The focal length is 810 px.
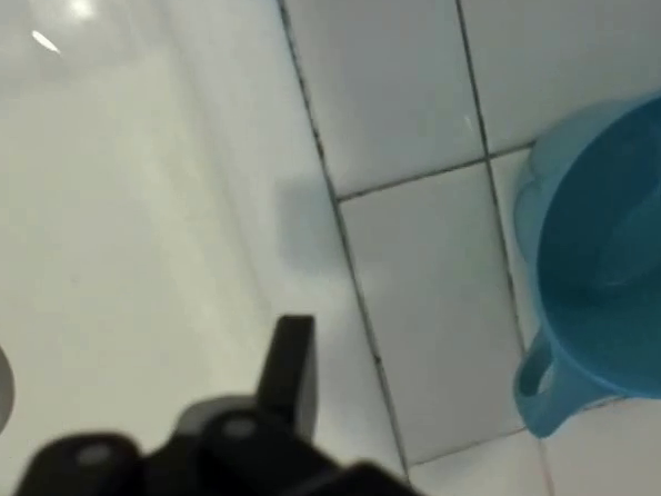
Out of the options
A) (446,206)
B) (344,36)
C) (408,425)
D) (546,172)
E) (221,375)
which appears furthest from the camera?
(221,375)

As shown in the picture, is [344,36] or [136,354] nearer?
[344,36]

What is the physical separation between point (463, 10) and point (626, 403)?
0.170 metres

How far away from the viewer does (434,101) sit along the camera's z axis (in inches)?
10.87

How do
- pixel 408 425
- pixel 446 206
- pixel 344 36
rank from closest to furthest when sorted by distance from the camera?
pixel 344 36 < pixel 446 206 < pixel 408 425

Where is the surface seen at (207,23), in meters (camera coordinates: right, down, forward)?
(-0.038, -0.070, 0.260)

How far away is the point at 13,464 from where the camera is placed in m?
0.520

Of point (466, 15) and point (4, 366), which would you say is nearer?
point (466, 15)

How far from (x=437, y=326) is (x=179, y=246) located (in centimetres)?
22.4

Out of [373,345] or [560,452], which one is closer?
[373,345]

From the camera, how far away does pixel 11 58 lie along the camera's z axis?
440 mm

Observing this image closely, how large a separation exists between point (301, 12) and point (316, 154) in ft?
0.151

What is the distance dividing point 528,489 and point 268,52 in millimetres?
203

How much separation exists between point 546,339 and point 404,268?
2.35 inches

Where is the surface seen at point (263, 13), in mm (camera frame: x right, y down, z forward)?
(-21, -74, 261)

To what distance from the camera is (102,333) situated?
497 millimetres

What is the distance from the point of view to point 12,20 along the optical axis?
1.423 ft

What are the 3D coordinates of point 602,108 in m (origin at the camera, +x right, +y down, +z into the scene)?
(0.086, -0.044, 0.253)

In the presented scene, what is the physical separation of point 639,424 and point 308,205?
0.546ft

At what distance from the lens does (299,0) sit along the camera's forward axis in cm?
26.1

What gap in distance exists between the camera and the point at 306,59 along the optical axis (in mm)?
266

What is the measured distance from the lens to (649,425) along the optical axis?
1.075 feet

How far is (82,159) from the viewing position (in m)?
0.462
